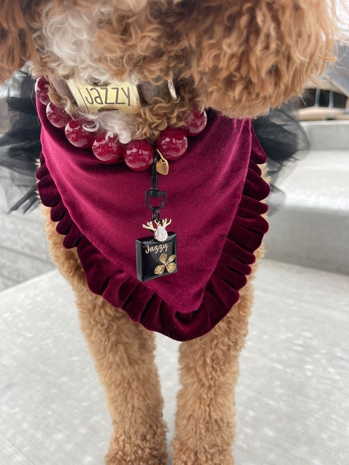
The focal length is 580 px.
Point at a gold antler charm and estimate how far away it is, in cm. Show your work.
Pixel: (158, 229)
Edge pixels: (146, 223), (168, 235)
Size in pixels = √((168 − 146)² + (235 − 223)²) = 25 px
True size ≈ 1.9 cm
Distance = focal length × true size ÷ size in pixels = 580 × 1.9 ÷ 25 = 44.1 cm
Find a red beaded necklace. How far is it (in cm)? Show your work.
Pixel: (111, 144)
Edge pixels: (47, 118), (185, 150)
Size in pixels = √((185 − 47)² + (150 − 118)²) = 142 px
True size ≈ 11.3 cm
Distance = focal length × true size ÷ size in pixels = 580 × 11.3 ÷ 142 = 46.2 cm
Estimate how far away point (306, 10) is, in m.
0.375
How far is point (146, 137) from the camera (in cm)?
45.9
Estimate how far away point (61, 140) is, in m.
0.472
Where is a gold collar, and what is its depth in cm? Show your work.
Pixel: (116, 96)
Edge pixels: (73, 96), (176, 94)
Size in pixels = √((176 − 73)² + (96 − 94)²) = 103 px
True size ≈ 7.9 cm
Distance = focal length × true size ÷ size in pixels = 580 × 7.9 ÷ 103 = 44.5 cm
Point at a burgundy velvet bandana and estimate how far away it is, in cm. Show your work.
Pixel: (191, 208)
Edge pixels: (38, 191), (258, 245)
Size in pixels = √((258 − 38)² + (245 − 191)²) = 227 px
True size ≈ 19.7 cm
Distance = focal length × true size ÷ size in pixels = 580 × 19.7 ÷ 227 = 50.3 cm
